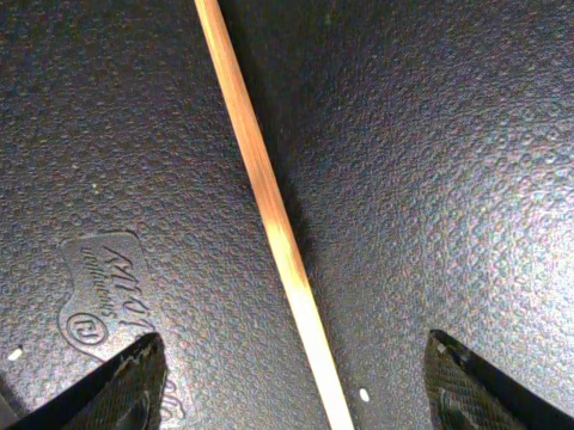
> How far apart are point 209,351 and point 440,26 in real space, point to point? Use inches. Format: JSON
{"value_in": 4.8}
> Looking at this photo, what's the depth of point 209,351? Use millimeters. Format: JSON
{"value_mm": 137}
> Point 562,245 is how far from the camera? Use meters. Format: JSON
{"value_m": 0.115}
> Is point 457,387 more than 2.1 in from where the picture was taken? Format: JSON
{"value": true}
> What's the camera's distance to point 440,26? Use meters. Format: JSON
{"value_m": 0.095}
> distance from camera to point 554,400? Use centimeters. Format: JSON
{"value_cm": 13.9}
